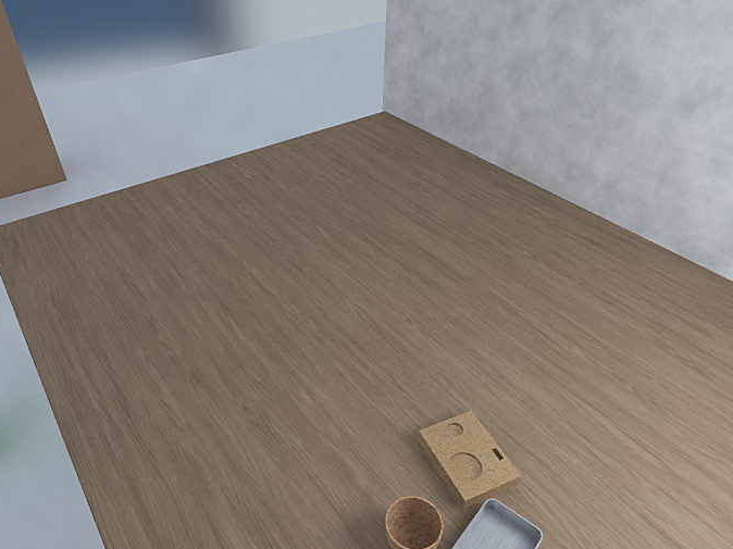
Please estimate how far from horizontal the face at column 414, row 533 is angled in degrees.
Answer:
0 deg
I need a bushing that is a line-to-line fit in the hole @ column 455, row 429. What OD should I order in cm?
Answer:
2.2cm
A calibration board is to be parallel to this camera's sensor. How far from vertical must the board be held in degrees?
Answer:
38 deg
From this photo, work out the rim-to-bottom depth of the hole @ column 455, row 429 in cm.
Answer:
0.5cm
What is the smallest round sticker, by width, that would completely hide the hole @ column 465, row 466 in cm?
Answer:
4.2cm
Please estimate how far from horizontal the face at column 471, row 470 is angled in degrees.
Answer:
0 deg
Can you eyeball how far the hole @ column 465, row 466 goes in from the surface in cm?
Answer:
0.5cm
